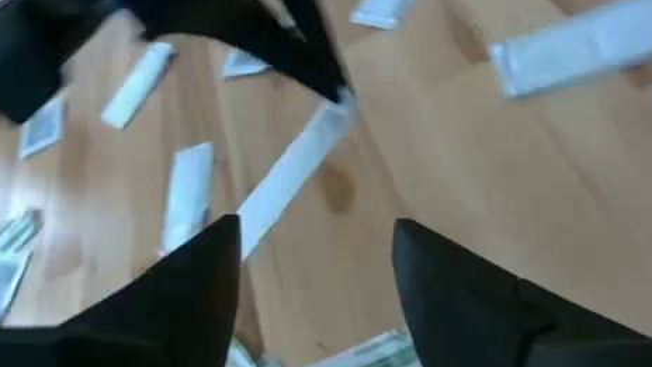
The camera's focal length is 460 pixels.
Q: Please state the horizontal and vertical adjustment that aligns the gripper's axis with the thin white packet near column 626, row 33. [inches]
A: It's 6.6 in right and 1.6 in up.
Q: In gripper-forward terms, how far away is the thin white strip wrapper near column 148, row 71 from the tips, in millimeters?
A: 324 mm ahead.
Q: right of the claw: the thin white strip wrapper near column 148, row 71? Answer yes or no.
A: no
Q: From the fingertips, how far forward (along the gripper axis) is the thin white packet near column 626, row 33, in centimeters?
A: The thin white packet near column 626, row 33 is 15.0 cm ahead.
